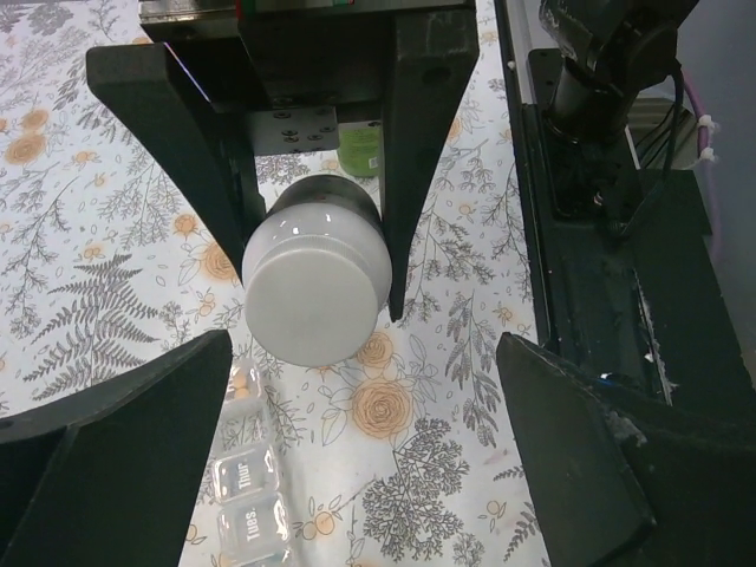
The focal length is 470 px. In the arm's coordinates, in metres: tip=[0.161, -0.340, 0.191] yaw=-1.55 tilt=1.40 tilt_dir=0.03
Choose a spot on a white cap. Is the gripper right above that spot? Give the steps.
White cap: at (315, 266)
Spot straight below the gripper: (364, 343)
Gap right in the image ~ -0.010 m
Gap up in the image ~ 0.009 m
Image right, in the arm's axes = (cos(yaw), sin(yaw)) = (cos(-1.55), sin(-1.55)) = (0.021, -1.000)
Image up, in the arm's axes = (-sin(yaw), cos(yaw)) = (1.000, 0.021)
Move = gap right * image right + gap up * image up = -0.010 * (0.021, -1.000) + 0.009 * (1.000, 0.021) = (0.009, 0.010) m
Goal = tip + move = (0.161, -0.340) + (0.009, 0.010) = (0.170, -0.330) m
Distance to move = sqrt(0.009**2 + 0.010**2) = 0.013 m
Lined up (within 0.02 m)? 0.013 < 0.02, so yes
